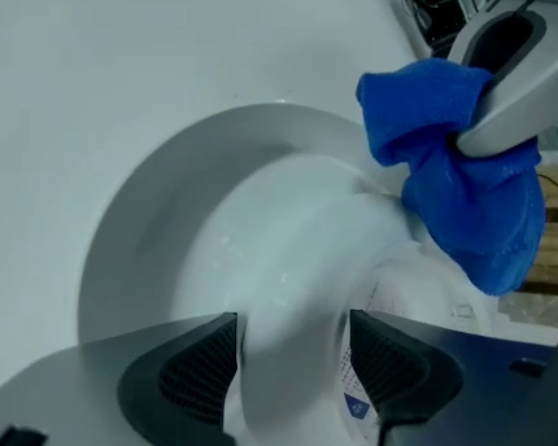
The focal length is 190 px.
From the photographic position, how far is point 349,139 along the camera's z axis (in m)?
0.164

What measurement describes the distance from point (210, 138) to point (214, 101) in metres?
0.101

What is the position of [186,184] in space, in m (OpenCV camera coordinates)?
(-0.052, -0.021, 0.105)

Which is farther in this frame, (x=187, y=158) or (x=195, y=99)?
(x=195, y=99)

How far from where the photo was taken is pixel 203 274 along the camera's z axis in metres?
0.114

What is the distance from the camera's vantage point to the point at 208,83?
0.543ft

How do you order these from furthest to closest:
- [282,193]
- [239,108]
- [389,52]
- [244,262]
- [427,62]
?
1. [389,52]
2. [282,193]
3. [244,262]
4. [239,108]
5. [427,62]

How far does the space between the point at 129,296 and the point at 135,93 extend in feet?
0.533

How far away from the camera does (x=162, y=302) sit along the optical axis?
0.096 metres

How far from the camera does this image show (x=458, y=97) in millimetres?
55

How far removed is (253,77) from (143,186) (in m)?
0.188

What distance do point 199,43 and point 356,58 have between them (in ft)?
1.021

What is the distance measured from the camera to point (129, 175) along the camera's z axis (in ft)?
0.234

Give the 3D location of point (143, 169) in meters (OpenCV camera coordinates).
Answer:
(-0.060, -0.023, 0.077)

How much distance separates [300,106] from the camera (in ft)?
0.407

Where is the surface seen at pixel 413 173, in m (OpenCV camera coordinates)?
(0.081, -0.030, 0.101)

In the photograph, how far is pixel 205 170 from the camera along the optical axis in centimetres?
11.3

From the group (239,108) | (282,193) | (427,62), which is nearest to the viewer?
(427,62)

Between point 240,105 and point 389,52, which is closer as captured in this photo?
point 240,105

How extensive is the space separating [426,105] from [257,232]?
0.402 feet

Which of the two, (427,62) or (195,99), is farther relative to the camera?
(195,99)

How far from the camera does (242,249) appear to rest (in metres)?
0.129

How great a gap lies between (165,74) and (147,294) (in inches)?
7.24
